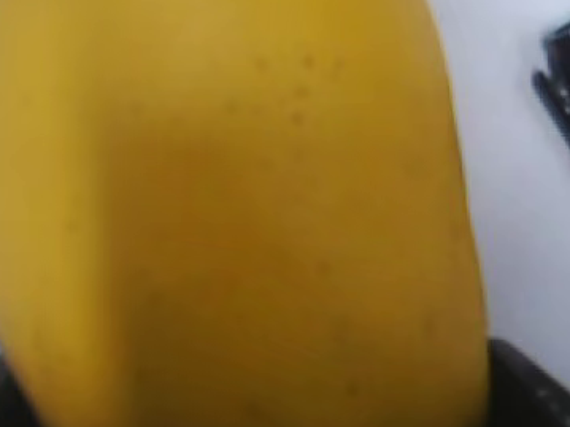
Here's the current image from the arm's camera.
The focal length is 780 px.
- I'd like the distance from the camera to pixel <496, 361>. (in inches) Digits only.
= 4.4
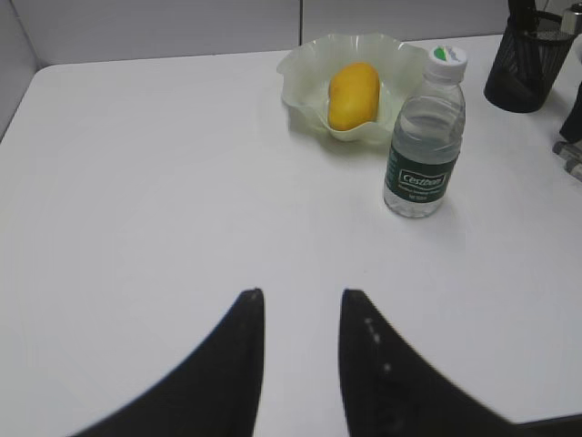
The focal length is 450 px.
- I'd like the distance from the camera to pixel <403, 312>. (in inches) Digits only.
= 15.1
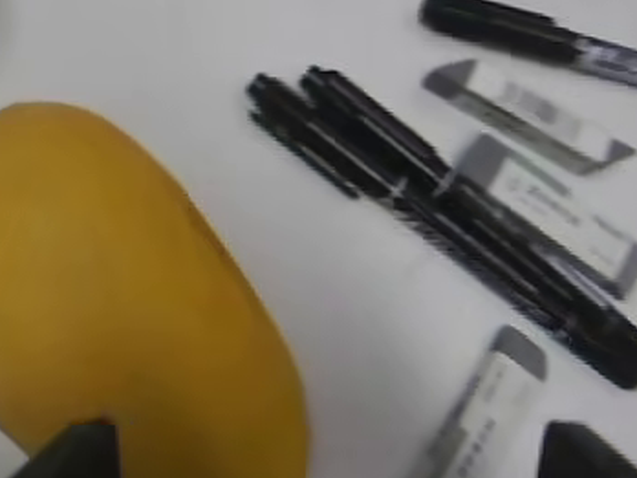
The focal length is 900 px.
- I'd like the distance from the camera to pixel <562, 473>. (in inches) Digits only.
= 4.2
